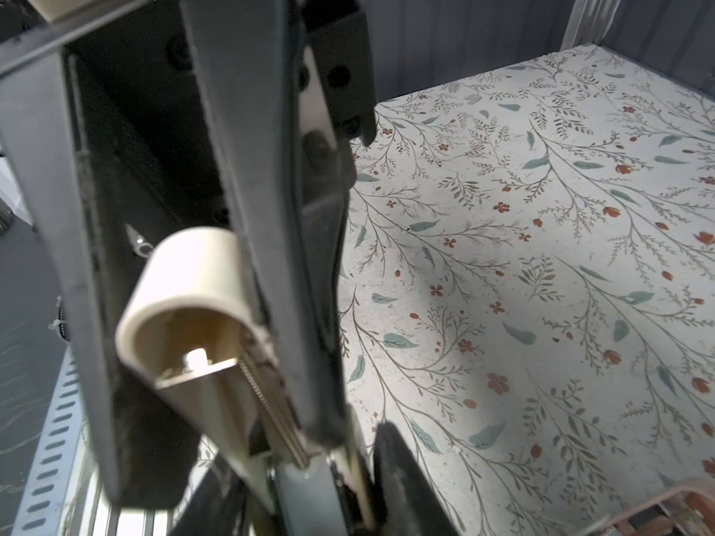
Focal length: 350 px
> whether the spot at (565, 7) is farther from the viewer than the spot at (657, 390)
yep
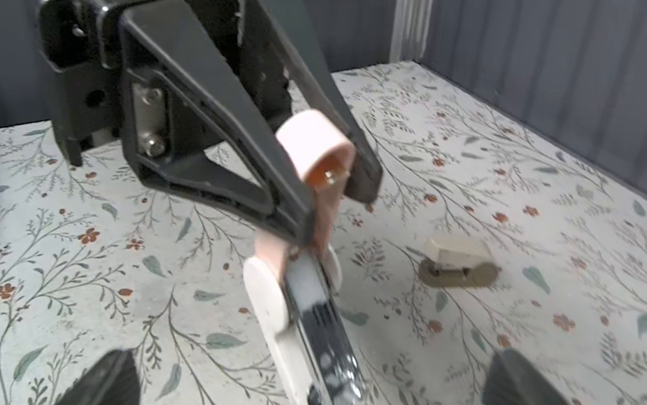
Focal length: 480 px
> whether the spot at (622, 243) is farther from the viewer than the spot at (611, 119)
nope
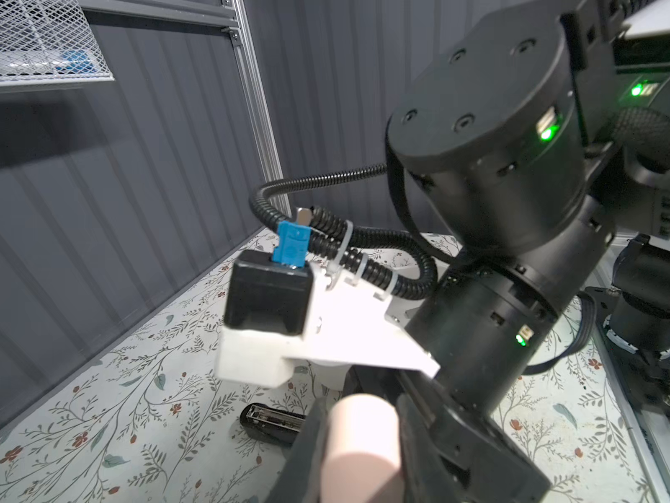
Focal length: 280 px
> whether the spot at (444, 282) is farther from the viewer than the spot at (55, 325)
nope
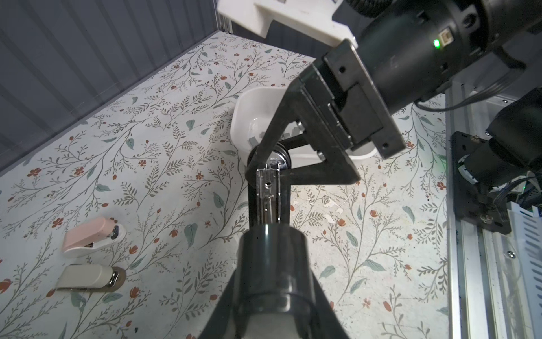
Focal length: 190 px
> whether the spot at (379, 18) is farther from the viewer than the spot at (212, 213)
nope
